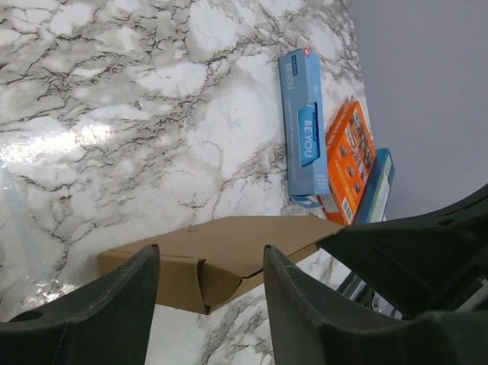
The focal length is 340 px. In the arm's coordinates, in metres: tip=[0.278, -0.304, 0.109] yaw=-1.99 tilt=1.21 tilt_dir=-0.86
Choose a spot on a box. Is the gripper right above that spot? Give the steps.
Box: at (211, 259)
Where the gripper would land: (109, 254)
Error right in the image ≈ 0.015 m
Error up in the image ≈ -0.002 m
Image right, in the arm's axes = (cos(yaw), sin(yaw)) = (cos(-1.99), sin(-1.99)) = (-0.407, -0.913)
Image up, in the arm's axes = (-sin(yaw), cos(yaw)) = (0.913, -0.407)
Move = error right · image right + error up · image up = 0.015 · (-0.407, -0.913) + (-0.002) · (0.913, -0.407) = (-0.008, -0.013) m
Target = tip + move = (0.278, -0.304) + (-0.008, -0.013) = (0.270, -0.317) m
Distance to move = √((-0.008)² + (-0.013)²) = 0.015 m
Lined up (within 0.02 m)? 0.015 < 0.02, so yes
